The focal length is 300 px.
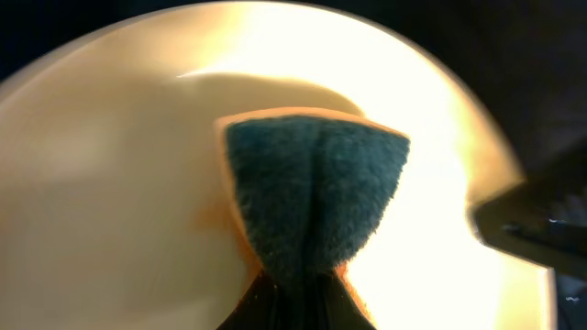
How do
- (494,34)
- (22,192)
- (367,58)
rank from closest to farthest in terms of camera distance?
(22,192), (367,58), (494,34)

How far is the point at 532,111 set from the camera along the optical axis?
0.474ft

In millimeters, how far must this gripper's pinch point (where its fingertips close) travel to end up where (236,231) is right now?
24

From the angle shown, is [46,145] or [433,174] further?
[433,174]

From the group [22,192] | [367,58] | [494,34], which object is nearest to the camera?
[22,192]

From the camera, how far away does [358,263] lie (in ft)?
0.373

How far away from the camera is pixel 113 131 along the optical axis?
0.312 ft

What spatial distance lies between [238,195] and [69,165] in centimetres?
5.3

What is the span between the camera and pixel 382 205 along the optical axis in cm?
11.0

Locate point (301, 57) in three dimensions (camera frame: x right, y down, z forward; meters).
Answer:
(0.002, -0.039, 0.108)

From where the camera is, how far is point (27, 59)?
0.088 m

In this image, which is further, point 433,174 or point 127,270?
point 433,174

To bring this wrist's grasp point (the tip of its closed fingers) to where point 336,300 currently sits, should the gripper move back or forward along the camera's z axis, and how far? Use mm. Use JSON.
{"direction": "back", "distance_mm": 31}

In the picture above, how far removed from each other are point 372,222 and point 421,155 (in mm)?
39

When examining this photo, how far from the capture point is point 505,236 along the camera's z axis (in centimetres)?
11.5

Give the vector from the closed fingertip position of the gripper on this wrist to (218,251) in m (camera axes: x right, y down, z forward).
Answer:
(-0.025, -0.005, 0.006)

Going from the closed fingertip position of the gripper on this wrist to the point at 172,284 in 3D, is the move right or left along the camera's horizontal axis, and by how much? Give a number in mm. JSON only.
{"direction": "left", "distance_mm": 39}

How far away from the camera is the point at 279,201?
9.2 centimetres

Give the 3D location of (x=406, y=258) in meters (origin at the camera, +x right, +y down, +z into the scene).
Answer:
(0.044, 0.037, 0.119)

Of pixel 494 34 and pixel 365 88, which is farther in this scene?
pixel 494 34

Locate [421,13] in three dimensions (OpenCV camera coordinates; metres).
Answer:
(0.055, -0.067, 0.130)

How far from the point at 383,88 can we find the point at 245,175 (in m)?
0.064

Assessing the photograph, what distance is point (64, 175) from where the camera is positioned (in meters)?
0.091

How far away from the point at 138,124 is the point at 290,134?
0.164 feet

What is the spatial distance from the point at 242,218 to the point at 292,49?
0.061 metres

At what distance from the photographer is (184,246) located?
98 mm

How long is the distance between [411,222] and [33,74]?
5.40 inches
